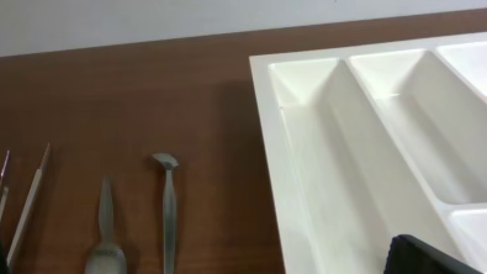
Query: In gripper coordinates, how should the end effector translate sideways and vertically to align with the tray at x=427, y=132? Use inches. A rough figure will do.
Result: Shift 8 in right and 4 in down.
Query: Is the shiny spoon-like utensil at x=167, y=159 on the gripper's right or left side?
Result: Pretty sure it's left.
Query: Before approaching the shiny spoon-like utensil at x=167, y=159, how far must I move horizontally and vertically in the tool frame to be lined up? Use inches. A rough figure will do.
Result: Shift 1 in left and 5 in down.
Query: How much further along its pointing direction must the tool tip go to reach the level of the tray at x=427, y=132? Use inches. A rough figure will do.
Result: I'd say 10 in.
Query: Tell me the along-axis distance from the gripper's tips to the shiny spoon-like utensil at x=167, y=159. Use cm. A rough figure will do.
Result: Close to 25 cm.
